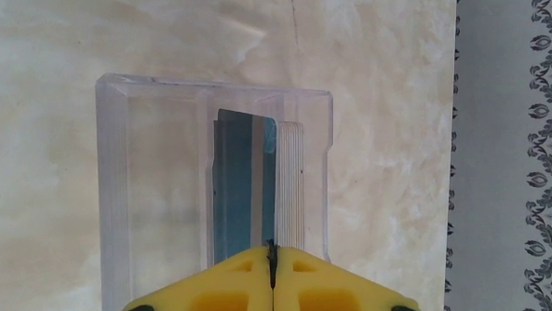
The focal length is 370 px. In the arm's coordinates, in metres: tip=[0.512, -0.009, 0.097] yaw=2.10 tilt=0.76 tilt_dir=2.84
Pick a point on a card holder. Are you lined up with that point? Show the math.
Card holder: pixel (150, 180)
Spot straight below the gripper: (162, 211)
Gap right in the image ≈ -0.006 m
Gap up in the image ≈ 0.014 m
Image right, in the arm's axes = (cos(yaw), sin(yaw)) = (cos(2.10), sin(2.10)) = (-0.505, 0.863)
Image up, in the arm's axes = (-sin(yaw), cos(yaw)) = (-0.863, -0.505)
Move = gap right * image right + gap up * image up = -0.006 * (-0.505, 0.863) + 0.014 * (-0.863, -0.505) = (-0.009, -0.012) m
Target = tip + move = (0.512, -0.009) + (-0.009, -0.012) = (0.503, -0.021) m
Distance to move = sqrt((-0.009)^2 + (-0.012)^2) = 0.015 m
Lined up (within 0.02 m)? 0.015 < 0.02, so yes
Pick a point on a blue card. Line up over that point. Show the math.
Blue card: pixel (240, 180)
Spot straight below the gripper: (162, 211)
Gap right in the image ≈ 0.038 m
Gap up in the image ≈ 0.012 m
Image right, in the arm's axes = (cos(yaw), sin(yaw)) = (cos(2.10), sin(2.10)) = (-0.505, 0.863)
Image up, in the arm's axes = (-sin(yaw), cos(yaw)) = (-0.863, -0.505)
Move = gap right * image right + gap up * image up = 0.038 * (-0.505, 0.863) + 0.012 * (-0.863, -0.505) = (-0.030, 0.027) m
Target = tip + move = (0.512, -0.009) + (-0.030, 0.027) = (0.482, 0.018) m
Distance to move = sqrt((-0.030)^2 + 0.027^2) = 0.040 m
Lined up already (within 0.02 m)? 0.040 >= 0.02, so no
